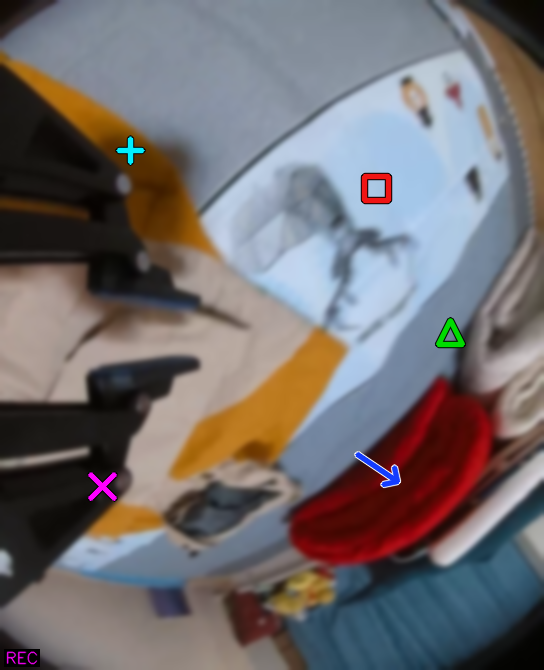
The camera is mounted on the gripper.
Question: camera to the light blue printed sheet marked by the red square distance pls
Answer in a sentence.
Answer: Relative to the camera, the light blue printed sheet marked by the red square sits at a depth of 8.6 inches.

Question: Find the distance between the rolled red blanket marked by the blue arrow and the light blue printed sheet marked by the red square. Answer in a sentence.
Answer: The distance from the rolled red blanket marked by the blue arrow to the light blue printed sheet marked by the red square is 21.4 inches.

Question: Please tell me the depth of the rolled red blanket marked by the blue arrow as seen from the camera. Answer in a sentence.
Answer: The camera sees the rolled red blanket marked by the blue arrow at a depth of 16.9 inches.

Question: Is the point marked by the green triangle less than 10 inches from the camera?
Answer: No.

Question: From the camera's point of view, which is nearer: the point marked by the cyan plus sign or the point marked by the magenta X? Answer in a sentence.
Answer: Comparing the point marked by the cyan plus sign and the point marked by the magenta X, the smaller distance from the camera belongs to the point marked by the magenta X.

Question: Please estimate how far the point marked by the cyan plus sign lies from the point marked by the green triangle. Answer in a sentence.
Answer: As the crow flies, the point marked by the cyan plus sign to the point marked by the green triangle is 22.2 inches.

